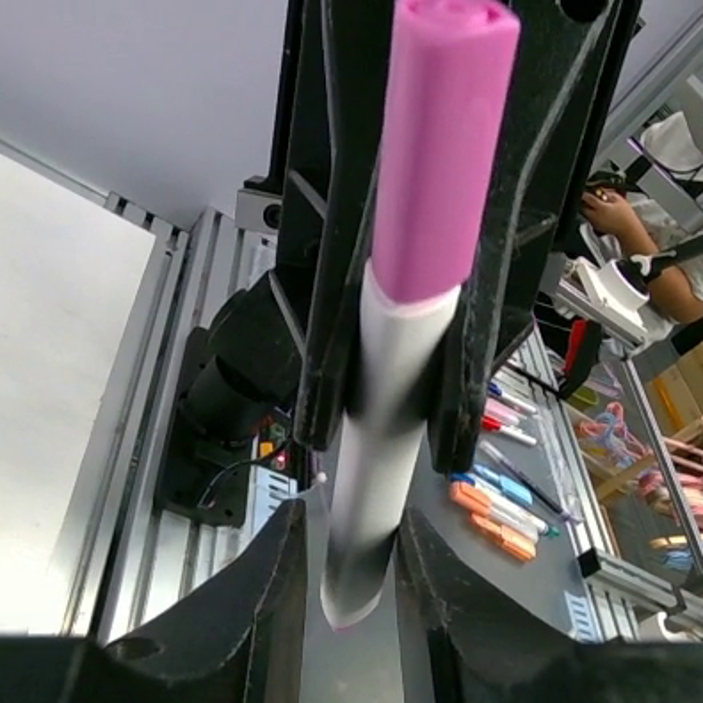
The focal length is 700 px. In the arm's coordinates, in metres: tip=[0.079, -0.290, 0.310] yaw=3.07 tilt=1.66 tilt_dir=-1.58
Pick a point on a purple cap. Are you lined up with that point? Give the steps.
Purple cap: at (452, 45)
Going straight down, the gripper lands: below the picture
Error right in the picture ≈ -0.050 m
Error up in the picture ≈ -0.028 m, ignoring height (the point only appears above the landing spot because of the viewpoint)
Picture right, in the arm's axes = (cos(yaw), sin(yaw)) = (cos(3.07), sin(3.07)) = (-0.997, 0.072)
Picture up, in the arm's axes = (-sin(yaw), cos(yaw)) = (-0.072, -0.997)
Move = error right × picture right + error up × picture up = -0.050 × (-0.997, 0.072) + (-0.028) × (-0.072, -0.997) = (0.052, 0.024) m
New position = tip + move = (0.079, -0.290) + (0.052, 0.024) = (0.131, -0.266) m
Length of the move = √(0.052² + 0.024²) = 0.057 m
Lined up (within 0.02 m)? 0.057 ≥ 0.02, so no
